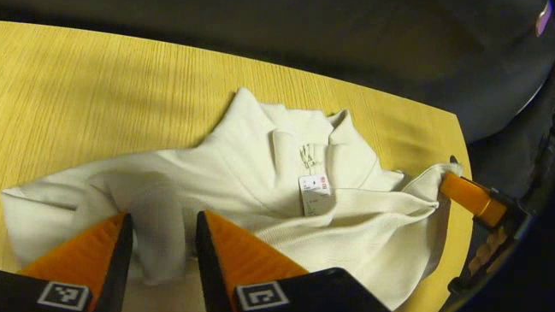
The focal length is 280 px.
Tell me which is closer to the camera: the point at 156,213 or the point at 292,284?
the point at 292,284

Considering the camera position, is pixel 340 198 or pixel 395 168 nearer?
pixel 340 198

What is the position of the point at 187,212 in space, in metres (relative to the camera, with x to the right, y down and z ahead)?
(-0.050, 0.039, 0.153)

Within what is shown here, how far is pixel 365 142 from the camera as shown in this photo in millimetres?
274

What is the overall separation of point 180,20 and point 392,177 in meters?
0.273

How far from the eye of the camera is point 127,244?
0.108 metres

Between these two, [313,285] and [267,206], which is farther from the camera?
[267,206]

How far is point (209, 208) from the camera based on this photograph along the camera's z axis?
165mm

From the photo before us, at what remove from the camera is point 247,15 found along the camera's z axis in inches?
7.31

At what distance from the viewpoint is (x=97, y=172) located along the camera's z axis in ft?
0.429

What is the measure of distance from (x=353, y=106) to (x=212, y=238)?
8.97 inches

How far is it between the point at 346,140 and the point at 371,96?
4.30 inches

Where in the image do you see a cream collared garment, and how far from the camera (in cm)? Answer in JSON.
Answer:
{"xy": [274, 193], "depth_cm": 19.6}

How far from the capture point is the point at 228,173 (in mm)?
179

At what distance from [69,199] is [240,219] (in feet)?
0.337

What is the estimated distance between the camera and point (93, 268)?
0.075 metres

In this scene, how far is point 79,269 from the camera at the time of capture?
2.82 inches

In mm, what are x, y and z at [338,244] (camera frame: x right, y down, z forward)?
(52, 77, 198)
